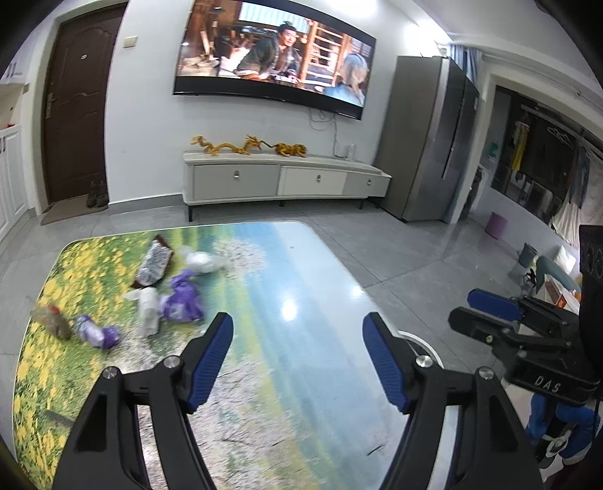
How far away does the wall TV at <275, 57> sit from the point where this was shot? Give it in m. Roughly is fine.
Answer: 1.16
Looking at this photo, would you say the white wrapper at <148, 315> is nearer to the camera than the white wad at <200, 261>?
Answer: yes
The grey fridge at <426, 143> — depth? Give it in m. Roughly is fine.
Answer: 1.67
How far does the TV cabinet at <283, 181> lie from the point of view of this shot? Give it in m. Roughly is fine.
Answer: 1.57
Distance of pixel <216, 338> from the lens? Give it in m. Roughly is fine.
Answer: 0.09
